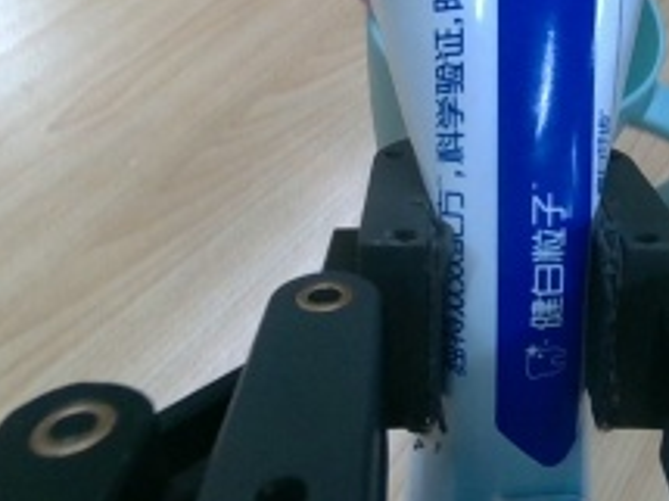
depth reading for the toothpaste tube at 527,113:
81 millimeters
pixel 48,203 depth estimate:
279 millimeters
depth reading for pixel 502,452:
91 millimeters
Euclidean pixel 76,294–the toothpaste tube at 527,113:
216 millimeters
estimated depth of pixel 322,468:
55 millimeters
distance between pixel 322,468 and pixel 490,138:
46 millimeters
pixel 48,203 to pixel 483,10 dist:
237 millimeters
pixel 76,294 depth estimate:
262 millimeters
